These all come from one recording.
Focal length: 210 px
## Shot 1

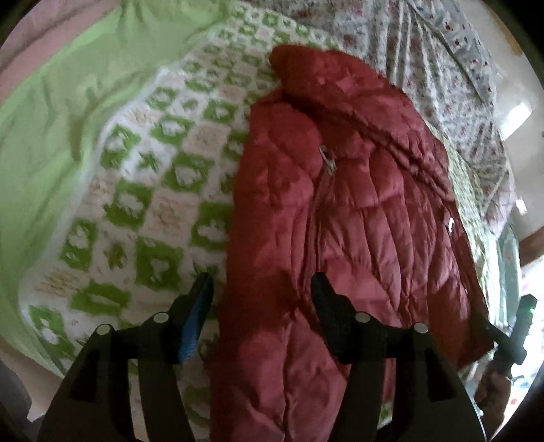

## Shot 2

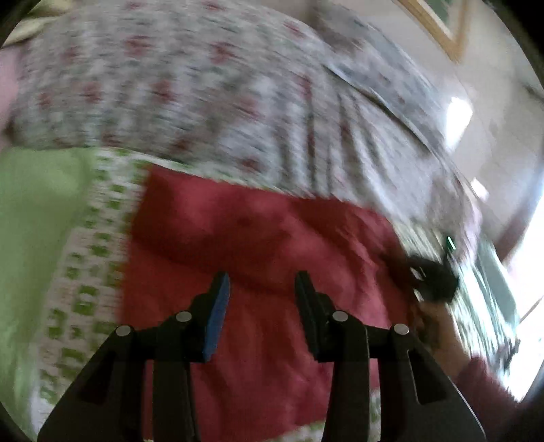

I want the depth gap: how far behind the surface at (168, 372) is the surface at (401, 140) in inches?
About 16.0 inches.

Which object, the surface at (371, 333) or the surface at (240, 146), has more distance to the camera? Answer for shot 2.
That's the surface at (240, 146).

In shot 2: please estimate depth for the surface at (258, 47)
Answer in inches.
Somewhere near 9.4 inches.

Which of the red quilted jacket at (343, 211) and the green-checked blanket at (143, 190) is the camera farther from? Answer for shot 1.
The red quilted jacket lies farther out.

